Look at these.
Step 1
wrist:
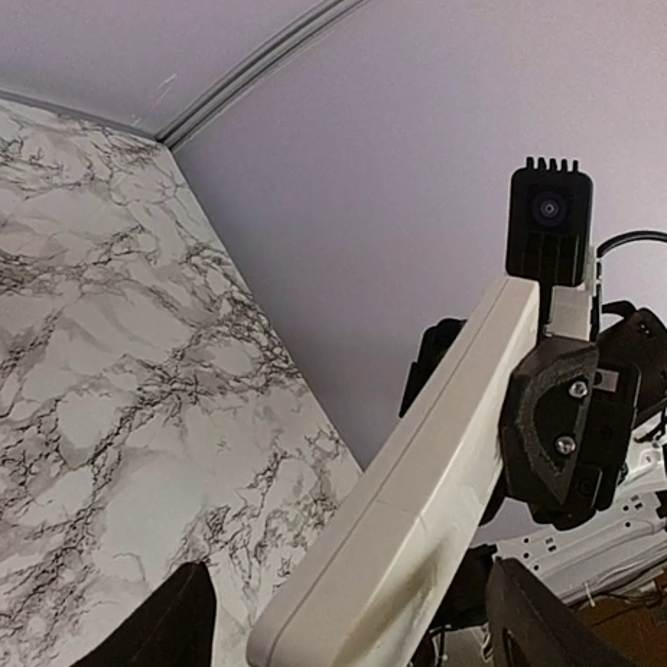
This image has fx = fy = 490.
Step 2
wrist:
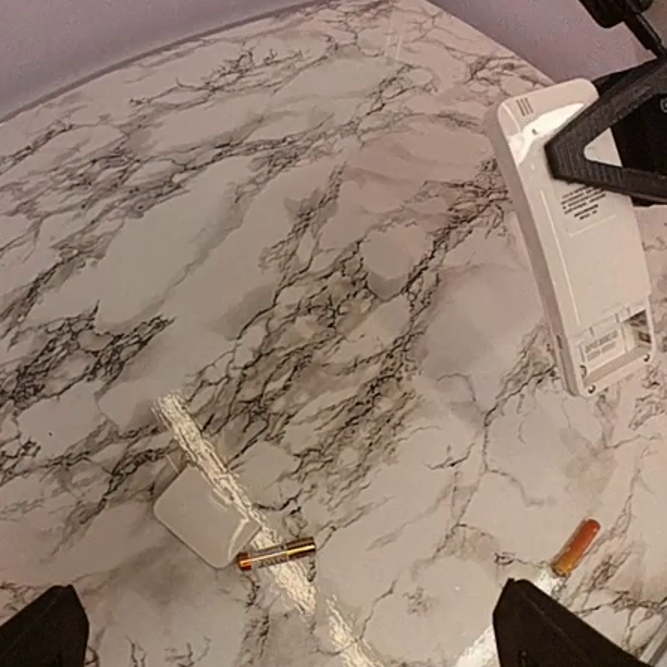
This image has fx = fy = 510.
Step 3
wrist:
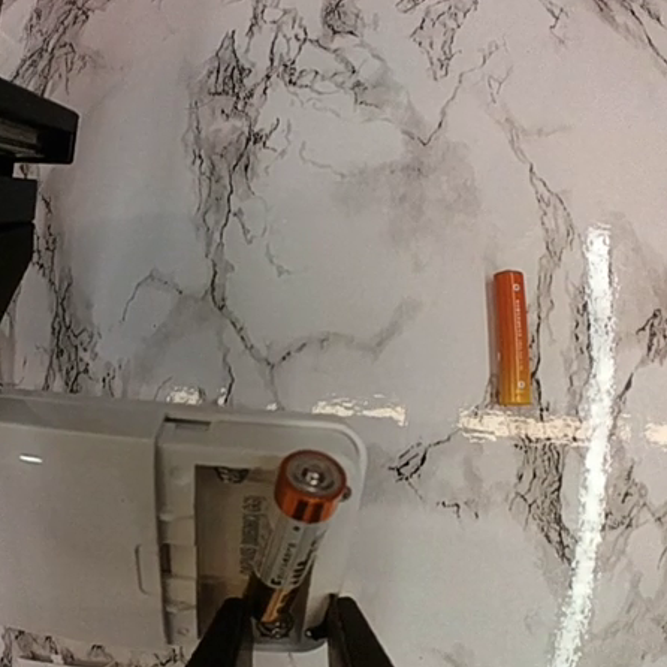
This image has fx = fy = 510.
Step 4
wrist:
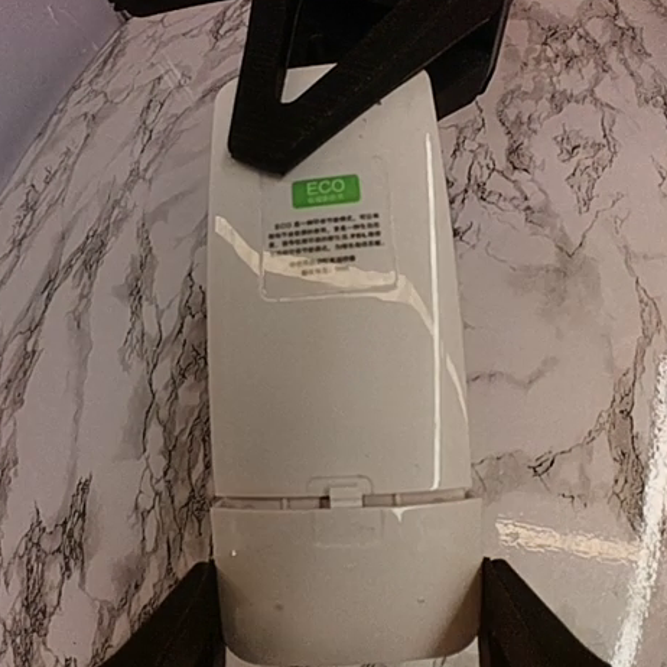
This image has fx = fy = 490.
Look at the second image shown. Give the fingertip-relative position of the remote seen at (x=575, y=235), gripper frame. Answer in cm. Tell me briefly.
Travel 11.6 cm right, 5.9 cm up and 12.0 cm forward.
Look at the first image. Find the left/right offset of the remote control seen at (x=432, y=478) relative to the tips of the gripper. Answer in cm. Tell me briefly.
Roughly 1.5 cm right for the remote control seen at (x=432, y=478).
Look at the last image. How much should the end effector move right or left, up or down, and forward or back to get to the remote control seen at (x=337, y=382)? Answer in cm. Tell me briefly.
Move the gripper 0.3 cm left, 4.0 cm up and 1.8 cm forward.
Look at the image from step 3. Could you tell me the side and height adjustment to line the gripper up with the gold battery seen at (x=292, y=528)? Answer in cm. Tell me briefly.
Roughly 0.0 cm right and 3.4 cm up.
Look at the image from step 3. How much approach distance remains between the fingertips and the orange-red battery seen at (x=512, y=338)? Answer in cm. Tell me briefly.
That'd be 7.5 cm.
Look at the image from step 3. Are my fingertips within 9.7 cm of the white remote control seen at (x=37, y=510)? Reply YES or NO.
YES
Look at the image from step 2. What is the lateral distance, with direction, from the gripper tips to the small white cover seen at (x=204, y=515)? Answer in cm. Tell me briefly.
Roughly 4.6 cm left for the small white cover seen at (x=204, y=515).
